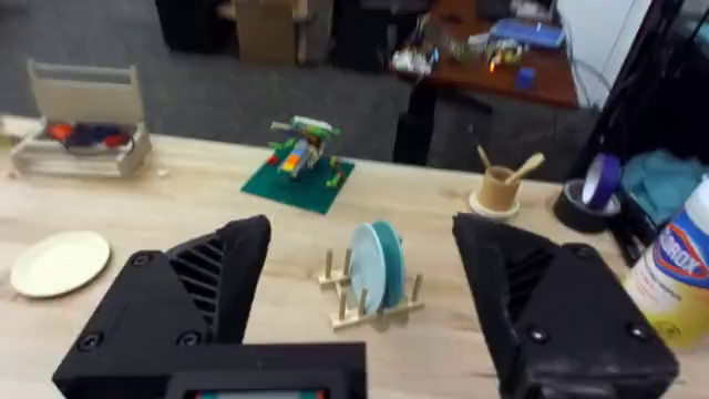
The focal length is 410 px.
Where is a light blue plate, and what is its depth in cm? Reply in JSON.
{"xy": [368, 272], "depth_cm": 51.4}
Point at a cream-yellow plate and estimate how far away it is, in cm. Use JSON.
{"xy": [64, 259], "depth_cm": 56.4}
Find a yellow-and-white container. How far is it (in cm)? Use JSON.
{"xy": [666, 283], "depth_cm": 47.9}
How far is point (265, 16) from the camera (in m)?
3.074
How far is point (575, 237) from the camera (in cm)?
68.7
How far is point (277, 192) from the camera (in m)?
0.712
